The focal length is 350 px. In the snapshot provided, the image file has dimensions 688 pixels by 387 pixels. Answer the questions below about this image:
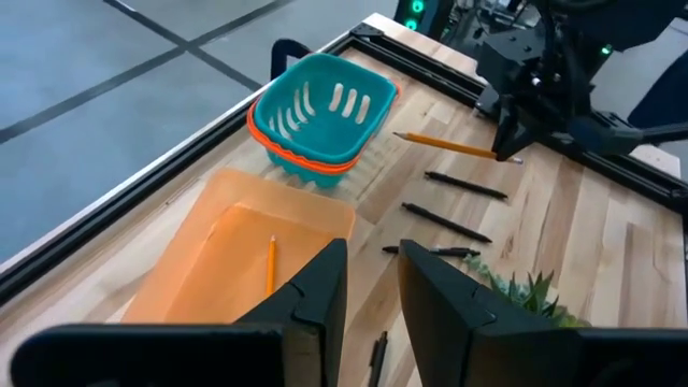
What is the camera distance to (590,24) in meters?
0.28

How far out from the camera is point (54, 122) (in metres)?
1.60

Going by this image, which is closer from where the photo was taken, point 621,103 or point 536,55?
point 536,55

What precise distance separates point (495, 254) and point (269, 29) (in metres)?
2.32

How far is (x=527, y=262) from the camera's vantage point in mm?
512

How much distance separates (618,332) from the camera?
0.115ft

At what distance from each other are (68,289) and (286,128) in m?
0.35

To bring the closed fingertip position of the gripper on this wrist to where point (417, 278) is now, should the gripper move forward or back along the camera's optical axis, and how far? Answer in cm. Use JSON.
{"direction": "back", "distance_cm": 2.6}

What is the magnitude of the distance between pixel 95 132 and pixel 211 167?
4.833ft

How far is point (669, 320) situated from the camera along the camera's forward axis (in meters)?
0.50

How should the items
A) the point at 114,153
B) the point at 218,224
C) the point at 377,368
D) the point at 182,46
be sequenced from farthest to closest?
the point at 182,46, the point at 114,153, the point at 218,224, the point at 377,368

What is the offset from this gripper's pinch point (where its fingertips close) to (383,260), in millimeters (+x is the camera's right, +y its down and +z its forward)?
(40, 69, 367)

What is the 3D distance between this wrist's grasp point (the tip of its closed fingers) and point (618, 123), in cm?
31.2

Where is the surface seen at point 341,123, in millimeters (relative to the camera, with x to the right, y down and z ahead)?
(-9, -131, 626)

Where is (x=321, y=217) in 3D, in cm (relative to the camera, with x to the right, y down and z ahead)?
(-3.3, 2.9, 47.0)

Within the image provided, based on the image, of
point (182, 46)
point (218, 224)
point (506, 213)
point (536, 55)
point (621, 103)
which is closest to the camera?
point (536, 55)

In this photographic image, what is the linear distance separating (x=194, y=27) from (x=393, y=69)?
1993 mm

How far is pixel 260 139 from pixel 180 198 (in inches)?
5.57

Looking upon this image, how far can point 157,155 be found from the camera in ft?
5.19

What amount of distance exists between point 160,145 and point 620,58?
324.0cm

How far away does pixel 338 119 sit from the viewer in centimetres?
62.8

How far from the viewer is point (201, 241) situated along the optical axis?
1.433 feet

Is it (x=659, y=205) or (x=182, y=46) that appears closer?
(x=659, y=205)

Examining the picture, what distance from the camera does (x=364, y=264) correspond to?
46.8cm

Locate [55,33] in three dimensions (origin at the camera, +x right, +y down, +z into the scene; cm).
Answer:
(-165.2, -92.3, 195.8)

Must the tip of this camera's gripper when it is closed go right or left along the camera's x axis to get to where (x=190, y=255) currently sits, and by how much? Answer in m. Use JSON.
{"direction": "left", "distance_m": 0.198}

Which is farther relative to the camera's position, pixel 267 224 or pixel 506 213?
pixel 506 213
